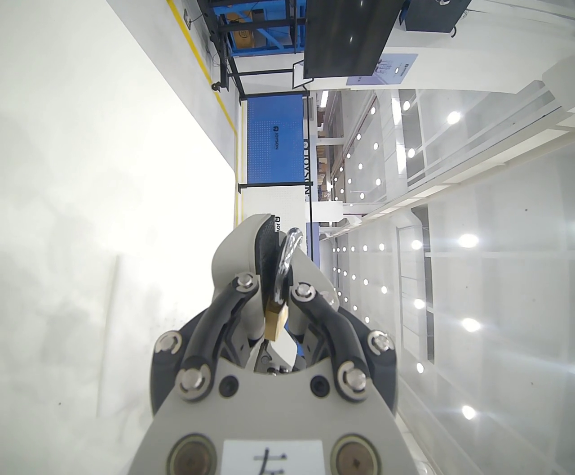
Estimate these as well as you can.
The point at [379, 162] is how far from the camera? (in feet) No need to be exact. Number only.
18
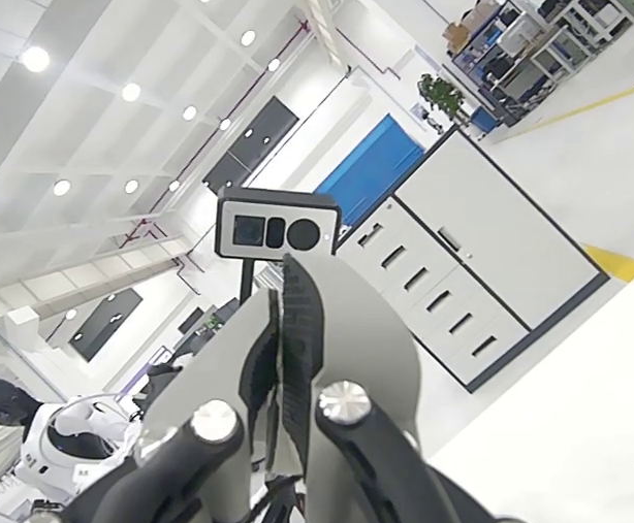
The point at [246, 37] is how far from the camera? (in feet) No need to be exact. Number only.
22
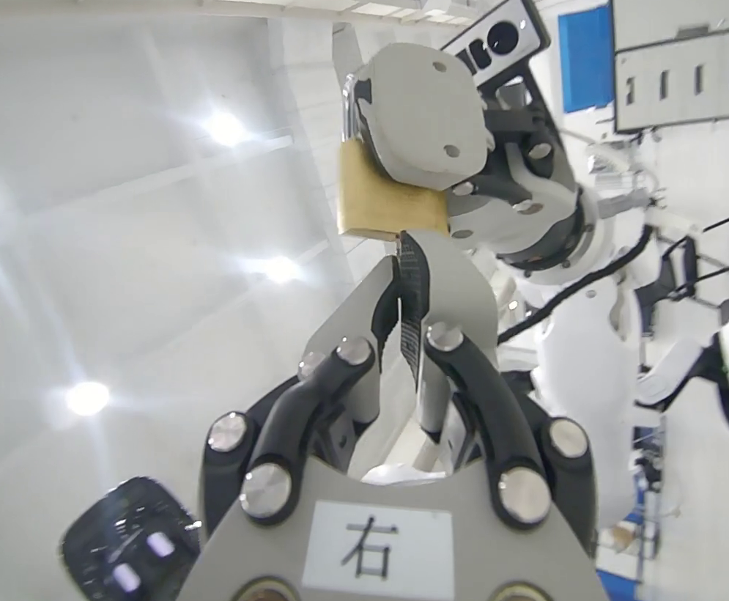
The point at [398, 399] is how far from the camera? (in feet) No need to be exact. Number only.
17
